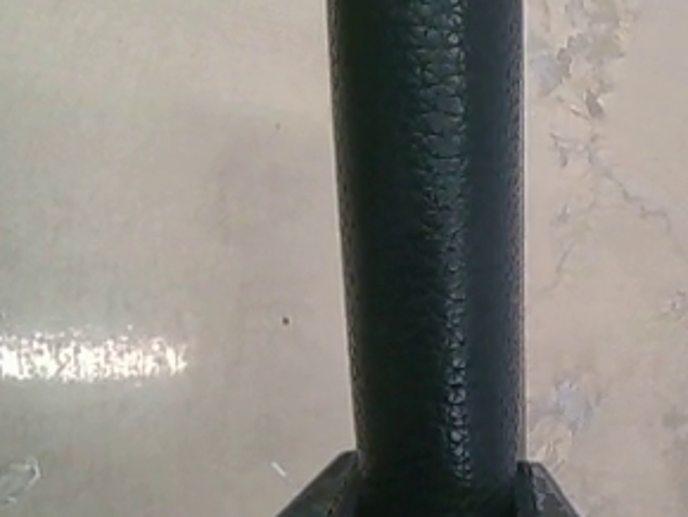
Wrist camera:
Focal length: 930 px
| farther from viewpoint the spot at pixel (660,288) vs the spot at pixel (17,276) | the spot at pixel (660,288) |
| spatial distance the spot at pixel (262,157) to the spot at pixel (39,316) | 12cm |
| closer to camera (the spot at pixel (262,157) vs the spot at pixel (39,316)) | the spot at pixel (39,316) |
